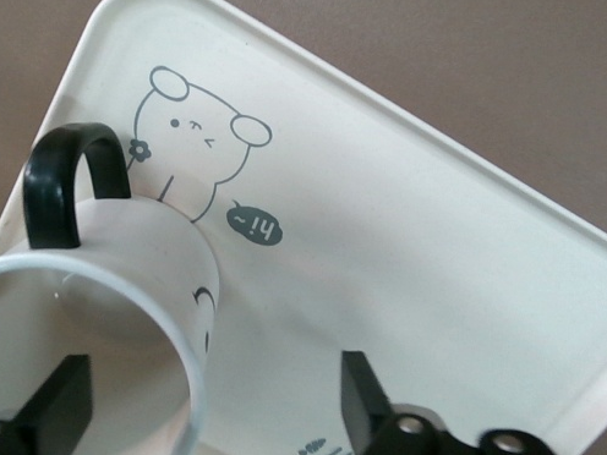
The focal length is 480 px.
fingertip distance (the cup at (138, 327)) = 3.3in
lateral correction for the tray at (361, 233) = right
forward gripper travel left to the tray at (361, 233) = 2.4in
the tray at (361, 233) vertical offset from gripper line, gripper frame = 1.4in up
